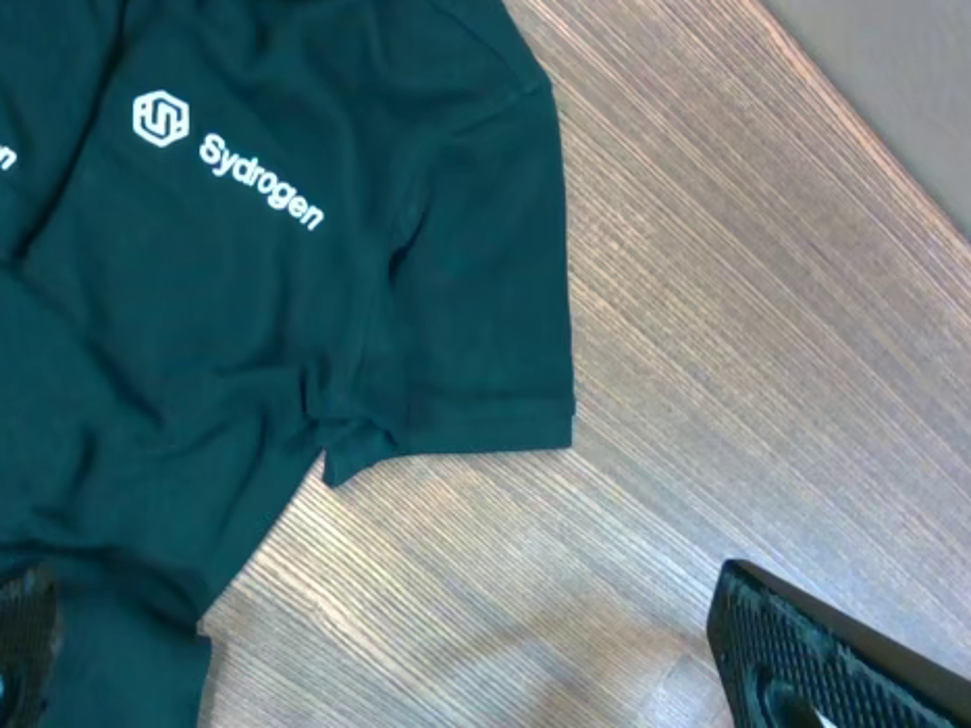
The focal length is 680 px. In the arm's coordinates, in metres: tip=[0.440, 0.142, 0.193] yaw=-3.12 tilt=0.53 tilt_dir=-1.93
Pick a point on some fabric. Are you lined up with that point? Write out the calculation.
Fabric: at (146, 217)
Where the gripper would land: (287, 449)
Gap right in the image ≈ -0.060 m
Gap up in the image ≈ 0.097 m
Image right, in the arm's axes = (cos(yaw), sin(yaw)) = (cos(-3.12), sin(-3.12)) = (-1.000, -0.022)
Image up, in the arm's axes = (-sin(yaw), cos(yaw)) = (0.022, -1.000)
Move = gap right × image right + gap up × image up = -0.060 × (-1.000, -0.022) + 0.097 × (0.022, -1.000) = (0.062, -0.096) m
Target = tip + move = (0.440, 0.142) + (0.062, -0.096) = (0.502, 0.046) m
Distance to move = √(0.062² + (-0.096)²) = 0.114 m
Lined up (within 0.02 m)? 0.114 ≥ 0.02, so no
